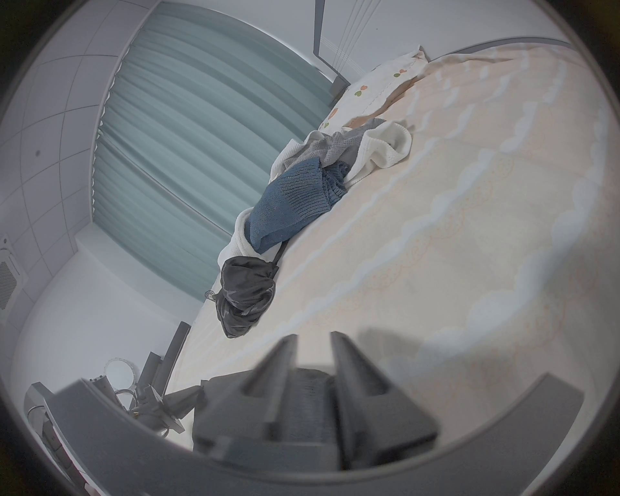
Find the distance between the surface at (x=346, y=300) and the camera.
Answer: 0.130 meters
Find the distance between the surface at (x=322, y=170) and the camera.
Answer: 0.232 meters
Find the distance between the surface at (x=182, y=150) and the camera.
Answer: 1.185 meters
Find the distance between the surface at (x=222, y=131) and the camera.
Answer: 1.132 meters
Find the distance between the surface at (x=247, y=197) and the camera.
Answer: 1.500 meters
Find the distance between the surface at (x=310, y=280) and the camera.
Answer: 0.190 meters
